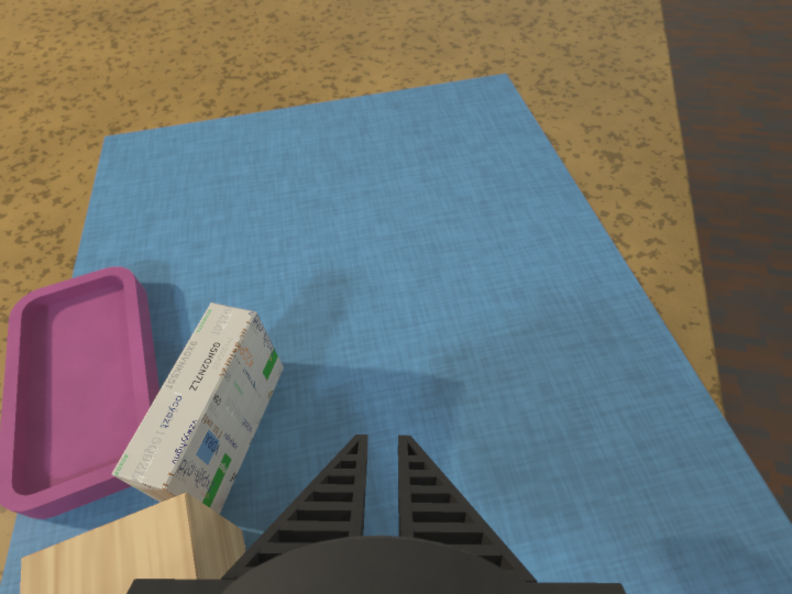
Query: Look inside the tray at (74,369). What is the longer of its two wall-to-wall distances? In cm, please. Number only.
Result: 10.4
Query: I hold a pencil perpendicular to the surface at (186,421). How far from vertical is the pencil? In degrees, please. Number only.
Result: 0
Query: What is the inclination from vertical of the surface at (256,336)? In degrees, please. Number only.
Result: 0
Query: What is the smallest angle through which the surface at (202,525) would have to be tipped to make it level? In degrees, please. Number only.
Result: 90
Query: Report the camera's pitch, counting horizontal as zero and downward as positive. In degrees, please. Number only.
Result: 54
